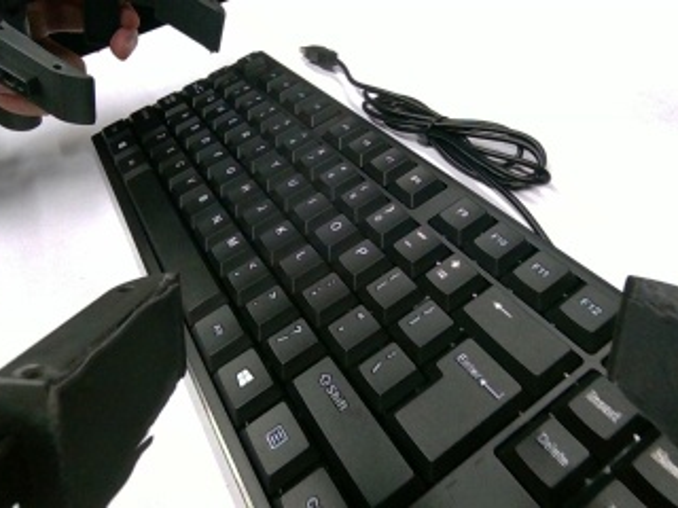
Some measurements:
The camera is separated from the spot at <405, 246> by 7 inches.
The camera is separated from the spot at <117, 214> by 10 inches.
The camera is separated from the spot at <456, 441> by 5 inches.
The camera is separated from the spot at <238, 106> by 11 inches.
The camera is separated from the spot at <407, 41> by 13 inches.
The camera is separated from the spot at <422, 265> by 6 inches.
